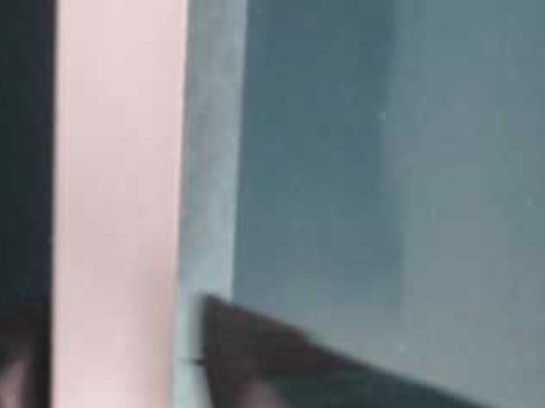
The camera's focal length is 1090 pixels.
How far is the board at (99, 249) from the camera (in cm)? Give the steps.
True span ~ 1.5 cm
Edge pixels: (54, 248), (177, 252)
Span in the image = sqrt((177 - 54)**2 + (252 - 248)**2) = 123 px
Depth = focal length * true span / span in the image = 1090 * 1.5 / 123 = 13.3 cm
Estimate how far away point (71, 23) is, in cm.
12.8
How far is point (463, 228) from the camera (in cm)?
17.6
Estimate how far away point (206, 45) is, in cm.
16.9
